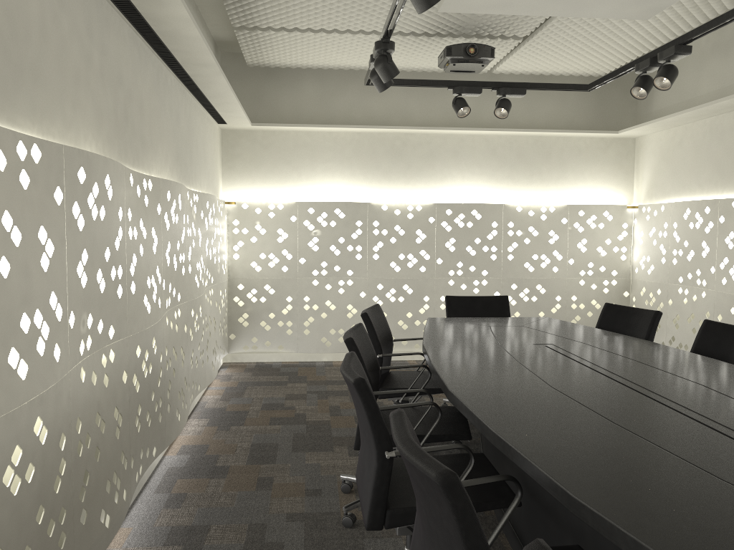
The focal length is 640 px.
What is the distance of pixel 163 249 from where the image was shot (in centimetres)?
304

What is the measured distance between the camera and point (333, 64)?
5.09 m

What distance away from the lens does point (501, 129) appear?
17.8ft

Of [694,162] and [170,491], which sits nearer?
[170,491]

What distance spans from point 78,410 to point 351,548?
1.09 m

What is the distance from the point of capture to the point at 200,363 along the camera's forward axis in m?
4.10

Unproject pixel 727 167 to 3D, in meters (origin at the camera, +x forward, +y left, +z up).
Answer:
(4.51, -2.55, 0.77)

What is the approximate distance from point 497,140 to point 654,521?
4.85 metres

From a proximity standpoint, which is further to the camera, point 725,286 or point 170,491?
point 725,286

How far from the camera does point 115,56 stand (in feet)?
8.12

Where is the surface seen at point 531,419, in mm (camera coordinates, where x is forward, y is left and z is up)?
(1752, -453, -398)

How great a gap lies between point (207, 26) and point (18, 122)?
3389mm

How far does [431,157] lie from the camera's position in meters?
5.62

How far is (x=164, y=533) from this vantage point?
2452mm

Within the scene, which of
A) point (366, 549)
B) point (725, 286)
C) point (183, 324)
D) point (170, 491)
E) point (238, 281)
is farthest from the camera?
point (238, 281)

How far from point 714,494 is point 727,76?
4.17 metres

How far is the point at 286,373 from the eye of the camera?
5182 mm

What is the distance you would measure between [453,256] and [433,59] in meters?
1.66

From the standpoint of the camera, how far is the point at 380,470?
1814 millimetres

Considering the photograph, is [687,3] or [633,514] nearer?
[633,514]

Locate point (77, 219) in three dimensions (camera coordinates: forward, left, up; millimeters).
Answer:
(1896, 865, 166)

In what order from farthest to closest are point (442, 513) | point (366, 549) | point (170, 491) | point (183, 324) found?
1. point (183, 324)
2. point (170, 491)
3. point (366, 549)
4. point (442, 513)

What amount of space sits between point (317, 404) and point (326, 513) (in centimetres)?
163
